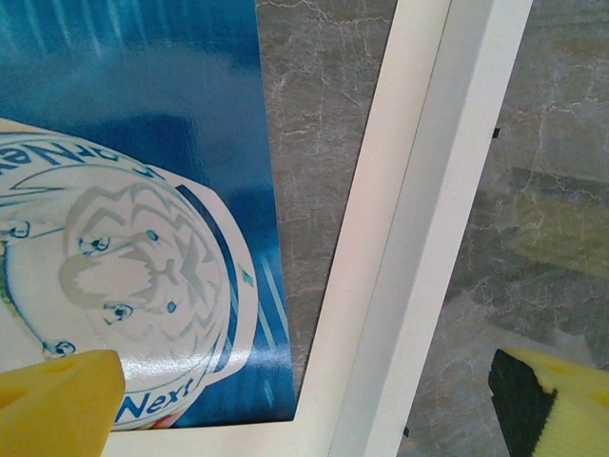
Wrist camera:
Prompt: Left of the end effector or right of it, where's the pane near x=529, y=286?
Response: right

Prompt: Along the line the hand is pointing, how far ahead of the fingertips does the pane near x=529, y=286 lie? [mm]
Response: 112

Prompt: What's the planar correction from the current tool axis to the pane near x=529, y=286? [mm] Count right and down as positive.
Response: (130, 51)

